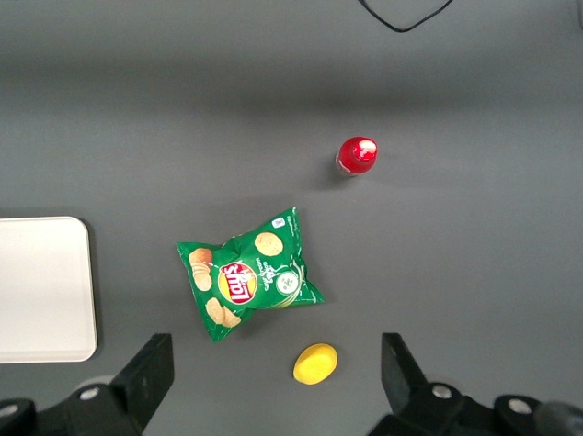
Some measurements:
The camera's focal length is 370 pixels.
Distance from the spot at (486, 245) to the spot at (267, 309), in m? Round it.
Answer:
0.38m
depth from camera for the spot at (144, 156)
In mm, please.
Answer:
Its depth is about 603mm.
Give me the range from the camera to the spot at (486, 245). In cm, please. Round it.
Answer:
That's 61cm.
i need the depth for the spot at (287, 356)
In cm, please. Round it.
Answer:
Maybe 63cm.
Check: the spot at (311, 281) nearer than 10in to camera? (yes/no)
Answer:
No
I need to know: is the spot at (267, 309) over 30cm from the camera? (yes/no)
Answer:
Yes
